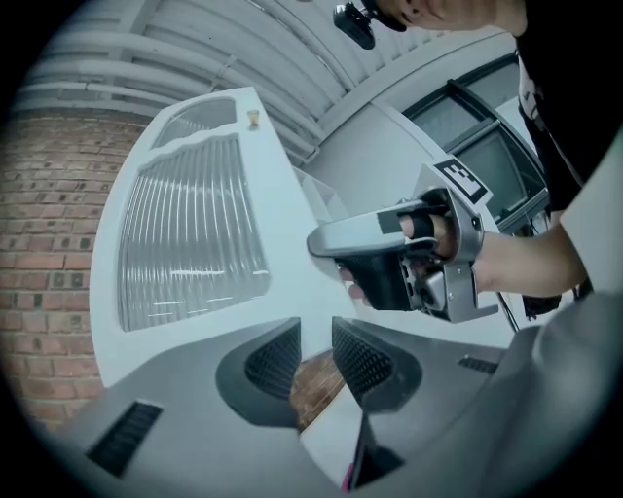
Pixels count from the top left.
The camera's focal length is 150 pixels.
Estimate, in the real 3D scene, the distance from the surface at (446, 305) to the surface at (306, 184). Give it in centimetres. 78.7
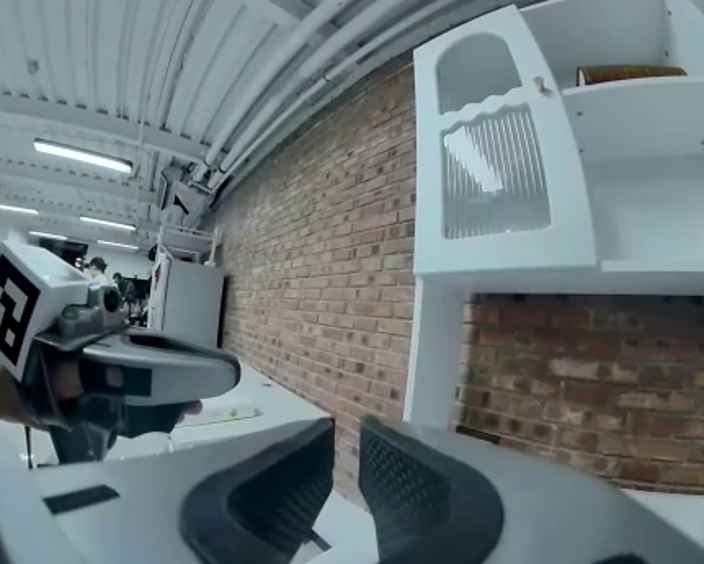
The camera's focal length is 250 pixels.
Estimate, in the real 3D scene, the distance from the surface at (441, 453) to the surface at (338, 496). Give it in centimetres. 119.2
